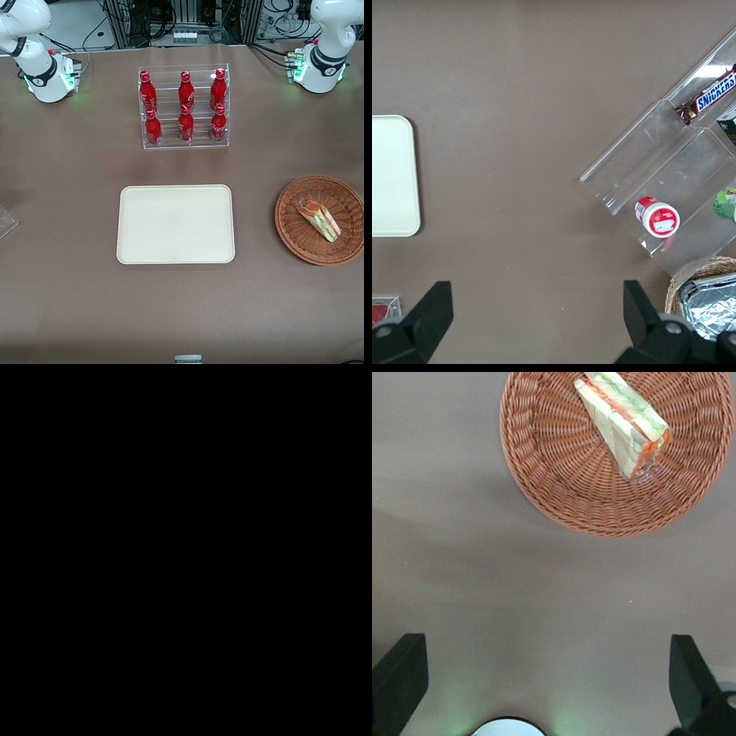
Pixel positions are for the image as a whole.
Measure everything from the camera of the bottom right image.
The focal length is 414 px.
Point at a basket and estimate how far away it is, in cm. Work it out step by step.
Pixel: (548, 476)
Edge pixels: (500, 417), (734, 417)
Size in the image = 734 - 500 = 234 px
Real size ~ 29.1 cm
Distance from the camera = focal length * real size / size in the image = 414 * 29.1 / 234 = 51.5 cm
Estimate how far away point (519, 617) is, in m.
0.648
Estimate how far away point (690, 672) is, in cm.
11.9
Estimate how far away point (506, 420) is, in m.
0.514
